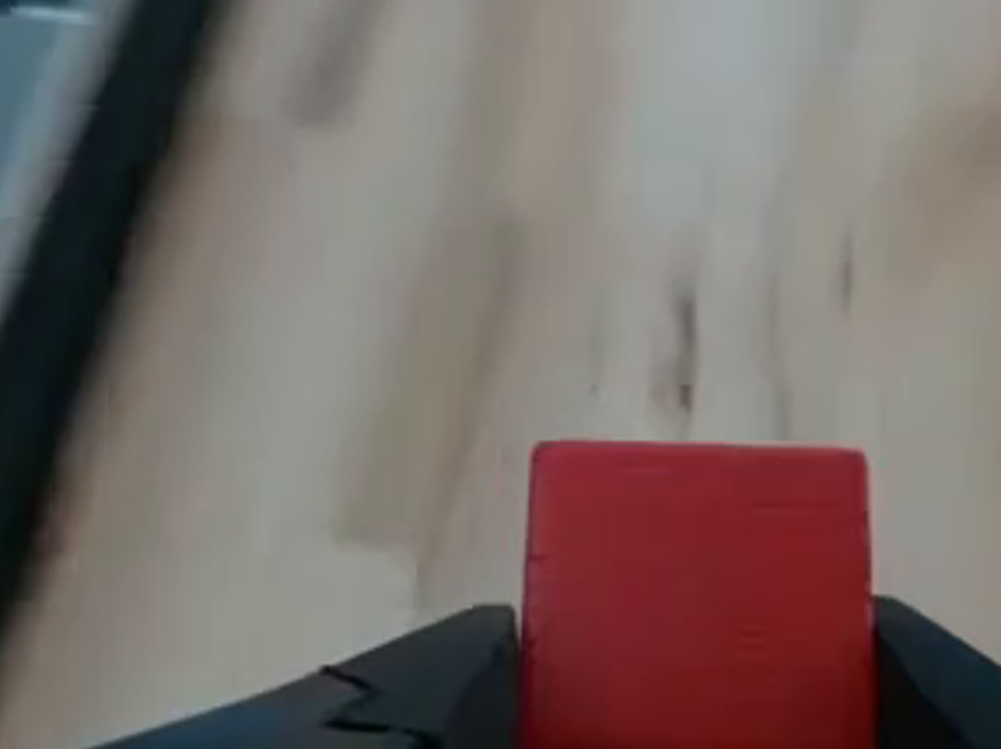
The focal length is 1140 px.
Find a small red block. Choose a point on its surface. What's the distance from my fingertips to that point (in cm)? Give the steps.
Where the fingertips would meet: pixel (672, 665), depth ≈ 11.0 cm
Small red block: pixel (701, 642), depth ≈ 9.9 cm
Forward = object depth - fingertip depth = 9.9 - 11.0 = -1.1 cm
Right of the fingertips ≈ 0.2 cm
Down from the fingertips ≈ -0.4 cm
Distance = √(forward² + right² + down²) = √((-1.1)² + 0.2² + (-0.4)²) = 1.2 cm
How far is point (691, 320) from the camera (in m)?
0.263
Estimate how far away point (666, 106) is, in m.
0.288
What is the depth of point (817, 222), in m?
0.269
